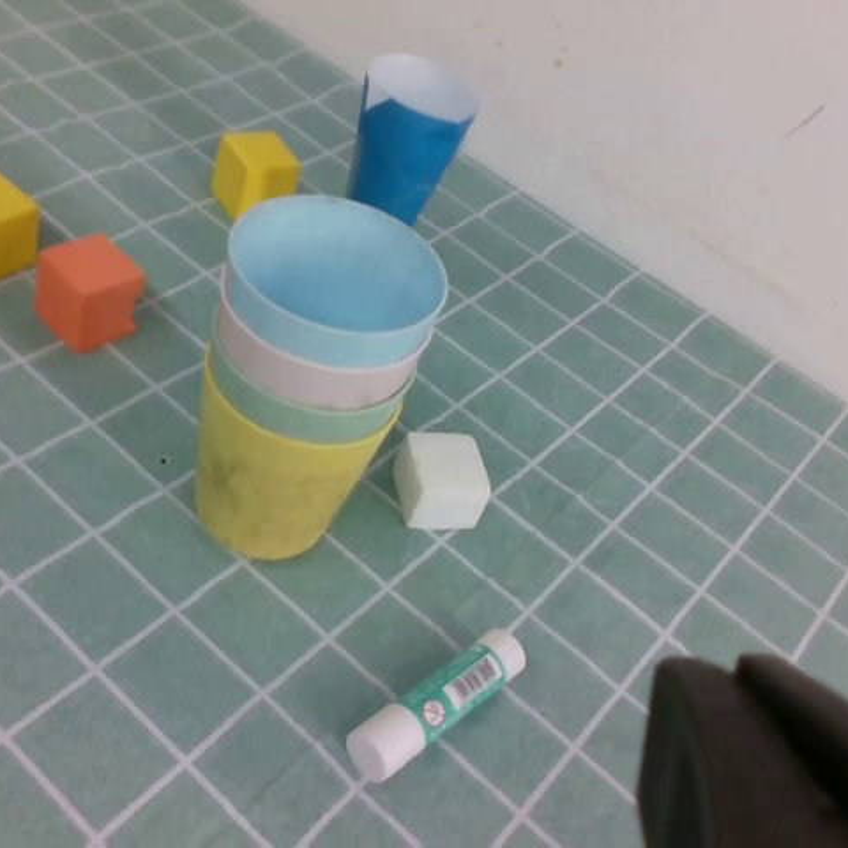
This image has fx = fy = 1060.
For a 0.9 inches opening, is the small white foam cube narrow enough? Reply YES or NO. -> NO.
